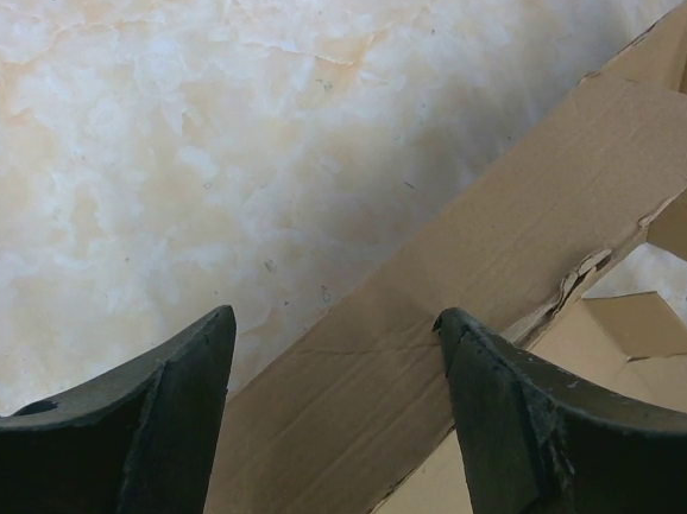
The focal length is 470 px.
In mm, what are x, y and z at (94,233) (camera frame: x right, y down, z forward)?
(-144, -14, 265)

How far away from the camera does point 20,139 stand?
0.261m

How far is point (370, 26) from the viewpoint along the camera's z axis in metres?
0.311

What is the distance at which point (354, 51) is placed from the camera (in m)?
0.307

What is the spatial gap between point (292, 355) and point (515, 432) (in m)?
0.091

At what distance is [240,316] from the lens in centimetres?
27.9

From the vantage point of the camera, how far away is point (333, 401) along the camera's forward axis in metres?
0.150

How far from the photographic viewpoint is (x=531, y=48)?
0.336 m

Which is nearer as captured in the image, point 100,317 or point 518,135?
point 100,317

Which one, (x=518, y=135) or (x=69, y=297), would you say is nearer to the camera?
(x=69, y=297)

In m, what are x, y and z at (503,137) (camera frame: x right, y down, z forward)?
(0.112, -0.084, 0.325)

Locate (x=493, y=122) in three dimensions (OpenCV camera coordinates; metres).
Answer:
(0.105, -0.094, 0.324)

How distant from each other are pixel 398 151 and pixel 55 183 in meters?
0.209

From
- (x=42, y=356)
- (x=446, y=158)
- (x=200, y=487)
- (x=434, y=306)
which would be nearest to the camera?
(x=200, y=487)

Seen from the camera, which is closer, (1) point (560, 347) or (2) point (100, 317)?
(2) point (100, 317)

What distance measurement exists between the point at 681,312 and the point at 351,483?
1.071ft

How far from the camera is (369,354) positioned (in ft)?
0.511

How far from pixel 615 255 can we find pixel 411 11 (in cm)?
23.9

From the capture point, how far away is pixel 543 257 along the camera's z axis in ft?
0.522

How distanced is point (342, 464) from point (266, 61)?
0.813ft

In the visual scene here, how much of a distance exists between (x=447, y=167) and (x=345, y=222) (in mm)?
81

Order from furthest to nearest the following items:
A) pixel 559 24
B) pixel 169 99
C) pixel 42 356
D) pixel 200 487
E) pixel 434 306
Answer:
pixel 559 24, pixel 169 99, pixel 42 356, pixel 434 306, pixel 200 487

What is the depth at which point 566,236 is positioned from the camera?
161 mm
